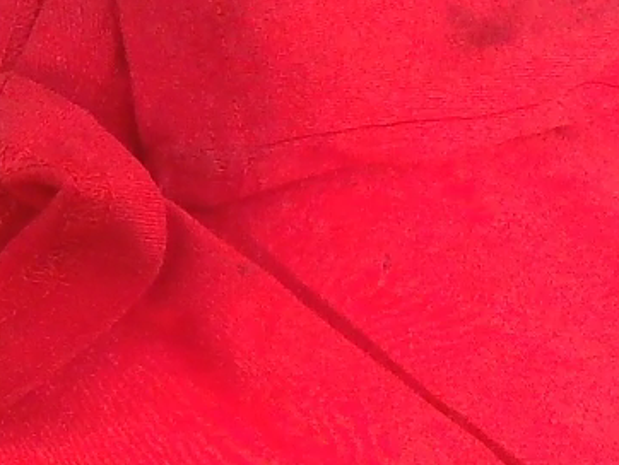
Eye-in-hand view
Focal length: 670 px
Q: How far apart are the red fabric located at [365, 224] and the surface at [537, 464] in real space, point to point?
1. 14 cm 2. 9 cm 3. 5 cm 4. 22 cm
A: 2
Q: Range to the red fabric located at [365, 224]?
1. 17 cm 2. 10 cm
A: 1
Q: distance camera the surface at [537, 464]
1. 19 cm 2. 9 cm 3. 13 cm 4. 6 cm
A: 1
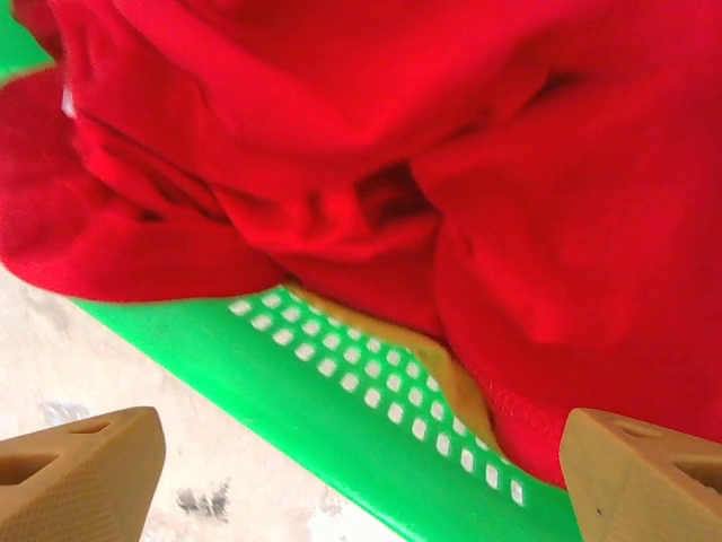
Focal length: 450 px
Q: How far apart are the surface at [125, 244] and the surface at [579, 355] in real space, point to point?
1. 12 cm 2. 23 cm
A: 1
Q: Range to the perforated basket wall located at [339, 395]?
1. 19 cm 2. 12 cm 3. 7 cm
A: 2
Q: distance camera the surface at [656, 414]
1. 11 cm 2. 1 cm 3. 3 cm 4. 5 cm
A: 1
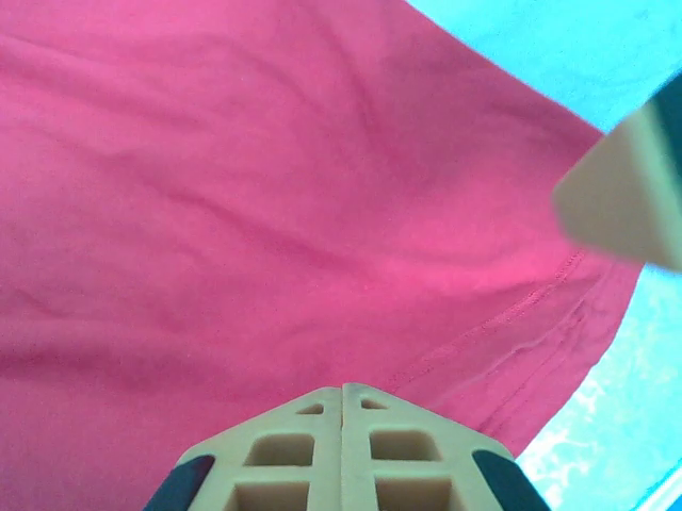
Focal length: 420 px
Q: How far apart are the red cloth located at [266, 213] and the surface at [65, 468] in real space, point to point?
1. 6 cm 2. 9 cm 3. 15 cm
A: 3
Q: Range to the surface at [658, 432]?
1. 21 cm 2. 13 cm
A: 1
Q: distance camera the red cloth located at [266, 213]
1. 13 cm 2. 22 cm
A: 2
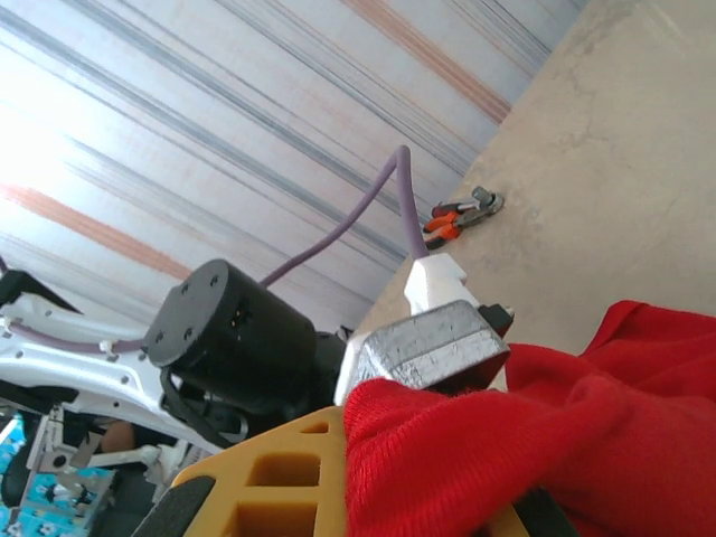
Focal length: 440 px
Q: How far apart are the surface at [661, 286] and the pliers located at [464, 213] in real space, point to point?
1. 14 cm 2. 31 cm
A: 2
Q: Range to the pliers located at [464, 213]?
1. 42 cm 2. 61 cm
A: 2
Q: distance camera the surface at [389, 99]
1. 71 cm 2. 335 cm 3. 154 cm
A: 1
